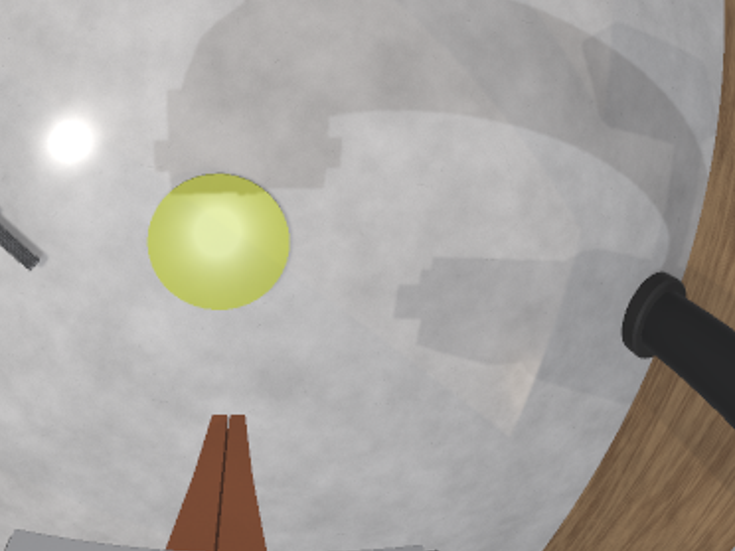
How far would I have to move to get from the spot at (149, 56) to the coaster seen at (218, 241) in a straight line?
12.7 centimetres
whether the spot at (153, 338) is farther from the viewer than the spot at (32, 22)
yes
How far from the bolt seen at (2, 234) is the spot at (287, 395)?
24.1 centimetres
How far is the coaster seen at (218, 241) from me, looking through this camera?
27.6 centimetres
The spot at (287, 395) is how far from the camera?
33.8 centimetres
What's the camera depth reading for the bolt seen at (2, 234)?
22.2 centimetres
